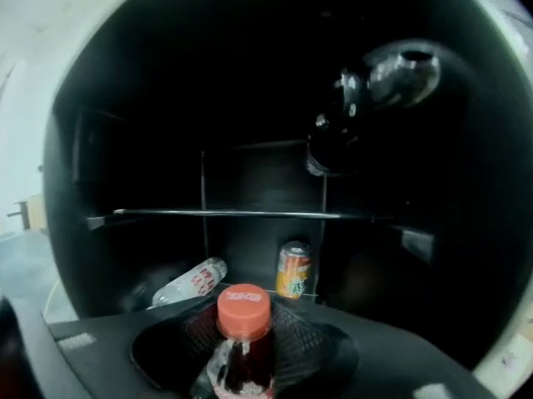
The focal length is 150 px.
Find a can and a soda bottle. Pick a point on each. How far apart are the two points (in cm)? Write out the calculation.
Can: pixel (292, 271), depth ≈ 26.9 cm
Soda bottle: pixel (245, 315), depth ≈ 7.5 cm
Difference in the image plane ≈ 9.2 cm
Depth difference = 26.9 - 7.5 = 19.4 cm
Distance = √(difference in the image plane² + depth difference²) = √(9.2² + 19.4²) = 21.5 cm
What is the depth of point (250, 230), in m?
0.347
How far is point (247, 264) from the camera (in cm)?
36.0
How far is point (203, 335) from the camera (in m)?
0.078
